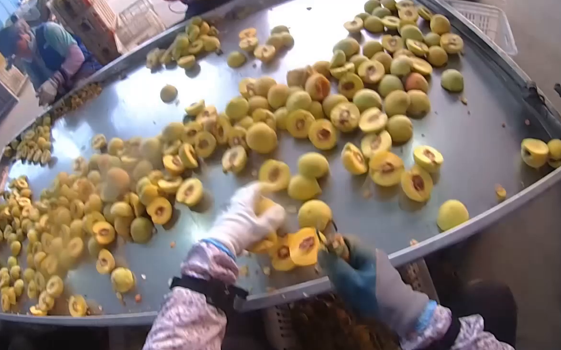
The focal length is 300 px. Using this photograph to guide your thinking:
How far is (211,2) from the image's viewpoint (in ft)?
3.545

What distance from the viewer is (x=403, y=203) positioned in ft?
1.660

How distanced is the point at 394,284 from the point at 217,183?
452mm

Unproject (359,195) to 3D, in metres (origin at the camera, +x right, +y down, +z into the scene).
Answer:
(0.150, 0.039, 0.545)

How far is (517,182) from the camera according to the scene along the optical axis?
0.437 meters

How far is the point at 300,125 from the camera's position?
0.607 meters

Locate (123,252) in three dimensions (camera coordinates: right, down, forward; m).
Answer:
(-0.380, 0.194, 0.628)

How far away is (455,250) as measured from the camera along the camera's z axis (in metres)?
0.666

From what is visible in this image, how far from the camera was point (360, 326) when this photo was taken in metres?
0.577

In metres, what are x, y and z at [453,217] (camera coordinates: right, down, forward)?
(0.287, 0.075, 0.427)

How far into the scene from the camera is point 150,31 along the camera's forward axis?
1.491 metres

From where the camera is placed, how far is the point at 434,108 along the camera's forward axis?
1.837 feet

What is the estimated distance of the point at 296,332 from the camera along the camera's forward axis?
2.169 ft
